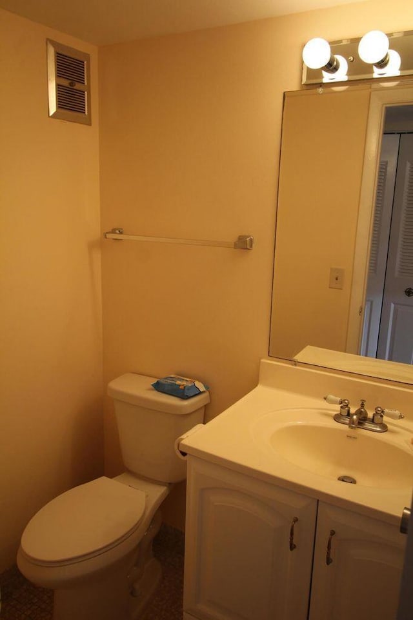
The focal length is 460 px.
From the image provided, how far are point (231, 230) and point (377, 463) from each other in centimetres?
95

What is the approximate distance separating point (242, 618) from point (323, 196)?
52.5 inches

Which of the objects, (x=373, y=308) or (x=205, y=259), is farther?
(x=205, y=259)

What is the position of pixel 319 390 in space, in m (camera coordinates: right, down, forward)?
(0.41, 0.29, 1.66)

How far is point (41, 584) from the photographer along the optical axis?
1417 millimetres

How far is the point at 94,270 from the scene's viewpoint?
213cm

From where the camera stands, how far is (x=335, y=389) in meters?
1.63

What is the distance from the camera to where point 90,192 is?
81.0 inches

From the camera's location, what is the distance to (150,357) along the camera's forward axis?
2082 millimetres

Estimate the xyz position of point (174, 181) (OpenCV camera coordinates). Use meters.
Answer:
(-0.13, -0.52, 1.88)

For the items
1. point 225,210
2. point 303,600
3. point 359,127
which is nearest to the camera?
point 303,600

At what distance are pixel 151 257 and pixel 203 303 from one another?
0.32 metres

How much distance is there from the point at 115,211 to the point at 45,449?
1.09m

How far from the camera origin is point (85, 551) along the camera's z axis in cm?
146

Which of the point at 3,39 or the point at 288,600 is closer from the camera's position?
the point at 288,600

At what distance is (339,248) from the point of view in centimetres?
157

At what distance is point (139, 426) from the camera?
1889mm

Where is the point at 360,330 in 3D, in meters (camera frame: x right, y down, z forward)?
(0.53, 0.07, 1.58)

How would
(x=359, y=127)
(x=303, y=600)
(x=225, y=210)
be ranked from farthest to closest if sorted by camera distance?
(x=225, y=210)
(x=359, y=127)
(x=303, y=600)

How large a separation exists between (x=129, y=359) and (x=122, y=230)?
0.59 meters

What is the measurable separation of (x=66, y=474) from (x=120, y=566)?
2.04 feet

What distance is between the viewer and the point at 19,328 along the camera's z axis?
6.00 ft

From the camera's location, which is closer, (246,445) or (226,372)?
(246,445)
